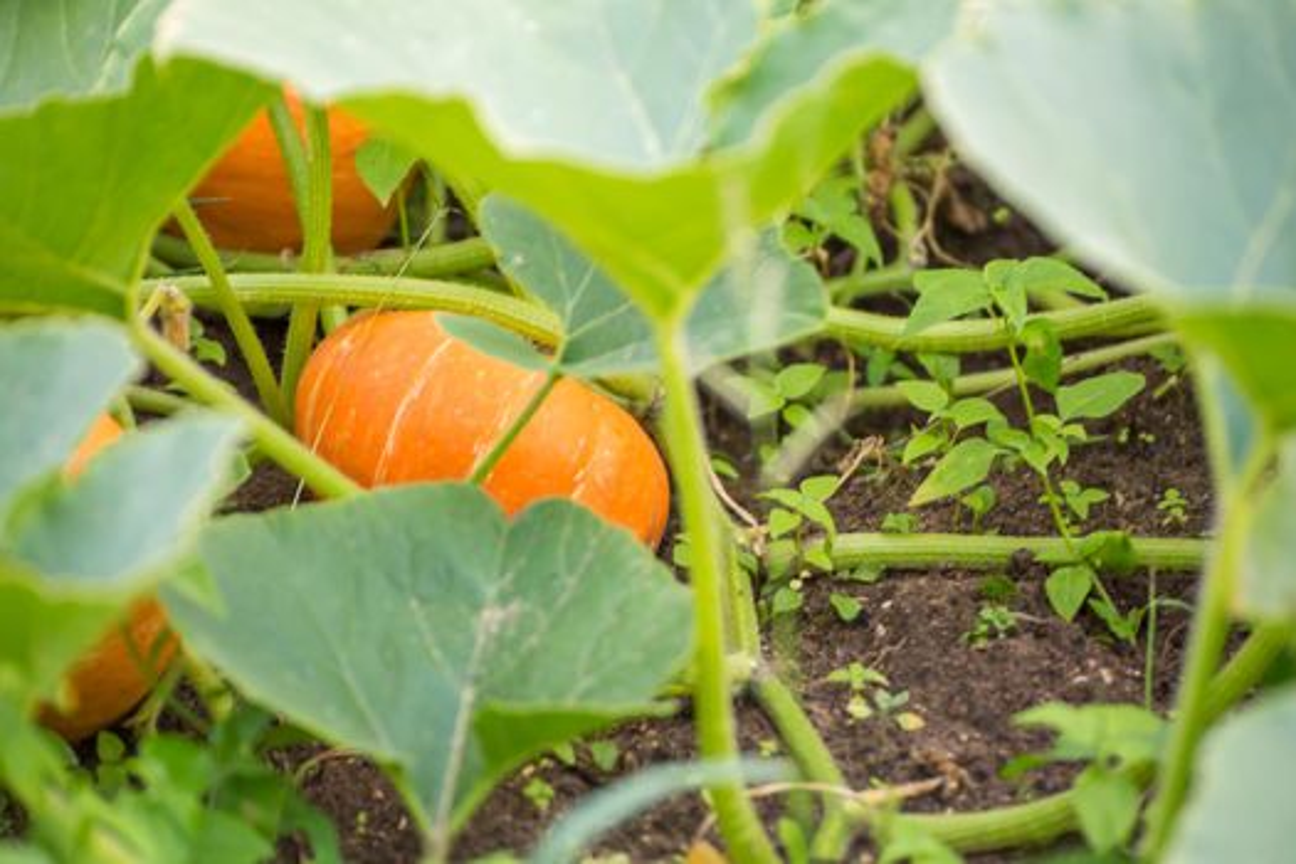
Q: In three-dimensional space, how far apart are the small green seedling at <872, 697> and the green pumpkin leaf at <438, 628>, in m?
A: ~0.33 m
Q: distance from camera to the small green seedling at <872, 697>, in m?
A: ~1.91 m
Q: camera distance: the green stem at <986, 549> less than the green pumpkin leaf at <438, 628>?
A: no
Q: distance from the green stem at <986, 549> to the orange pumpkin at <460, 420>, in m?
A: ~0.33 m
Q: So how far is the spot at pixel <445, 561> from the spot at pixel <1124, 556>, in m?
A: ~0.47 m
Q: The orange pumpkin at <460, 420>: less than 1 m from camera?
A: no
